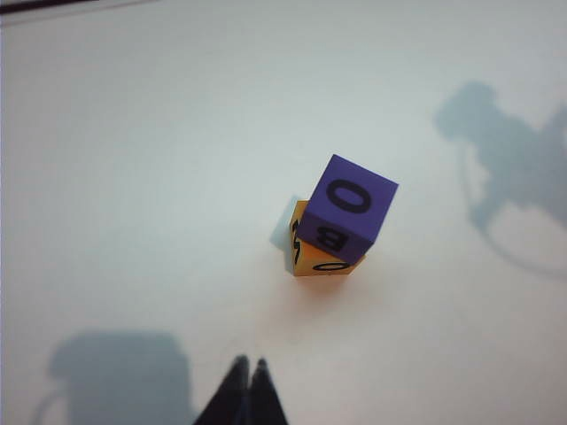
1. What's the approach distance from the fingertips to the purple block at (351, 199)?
About 7.2 inches along the axis.
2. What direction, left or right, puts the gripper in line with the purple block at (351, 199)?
Hmm, right.
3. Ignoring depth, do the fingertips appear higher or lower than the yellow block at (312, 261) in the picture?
In the picture, the fingertips appear lower than the yellow block at (312, 261).
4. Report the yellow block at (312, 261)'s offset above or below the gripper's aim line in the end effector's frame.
The TCP, moving up or down in the end effector's frame to center on the yellow block at (312, 261), needs to go 4.2 inches down.
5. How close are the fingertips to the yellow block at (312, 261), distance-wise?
I'd put it at 8.7 inches.
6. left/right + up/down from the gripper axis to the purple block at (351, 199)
Go 1.9 inches to the right and 1.8 inches down.
